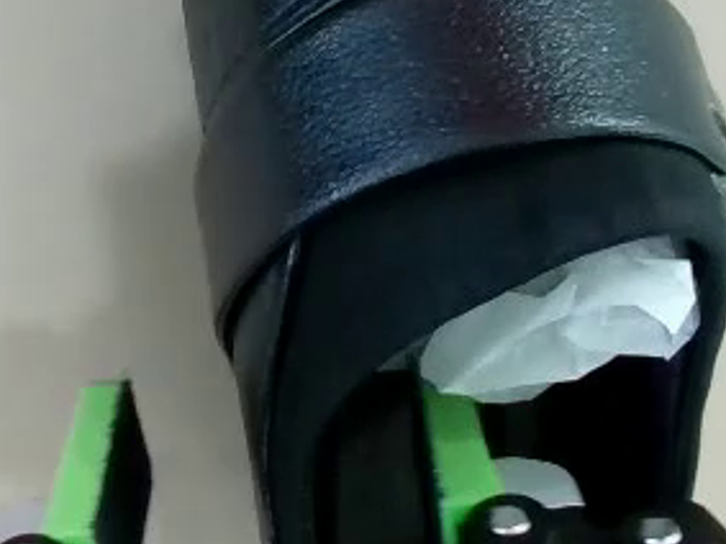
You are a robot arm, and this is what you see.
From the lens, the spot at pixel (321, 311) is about 10 cm away.
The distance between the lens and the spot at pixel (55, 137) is 17 cm.
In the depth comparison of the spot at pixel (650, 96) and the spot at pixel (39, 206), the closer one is the spot at pixel (650, 96).
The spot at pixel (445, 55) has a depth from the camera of 10 cm.
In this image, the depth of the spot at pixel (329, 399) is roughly 10 cm.
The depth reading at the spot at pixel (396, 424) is 12 cm.
